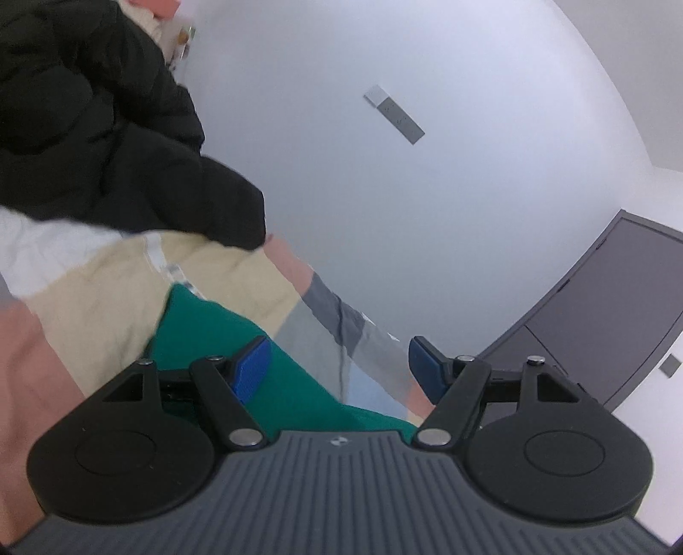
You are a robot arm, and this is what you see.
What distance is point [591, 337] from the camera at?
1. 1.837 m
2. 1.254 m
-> 2. 1.254 m
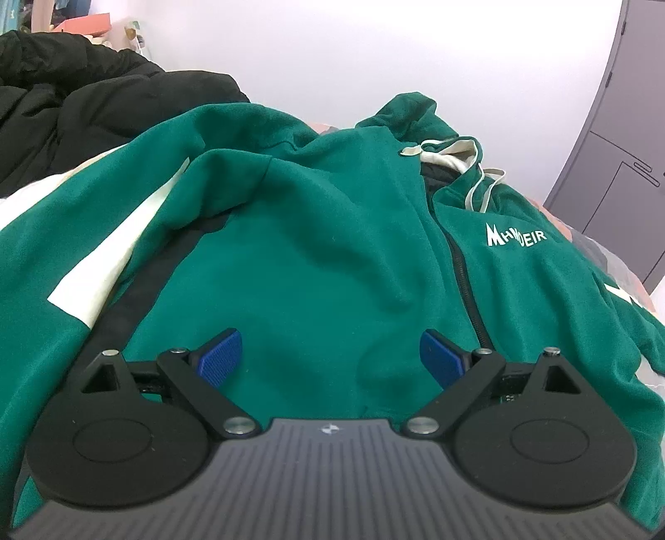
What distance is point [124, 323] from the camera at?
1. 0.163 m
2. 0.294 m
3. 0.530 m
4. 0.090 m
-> 1. 0.163 m
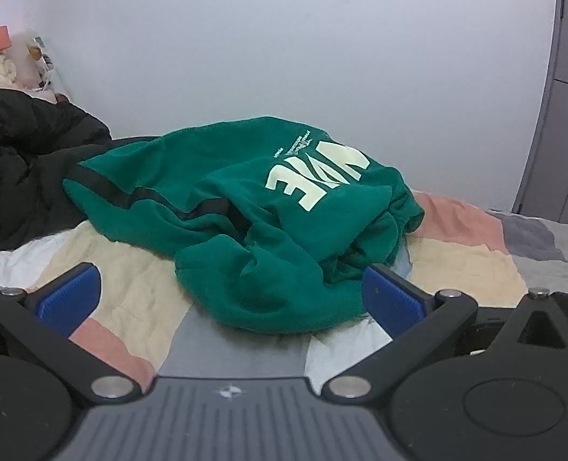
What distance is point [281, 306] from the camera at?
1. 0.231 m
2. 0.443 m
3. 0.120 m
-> 2. 0.443 m
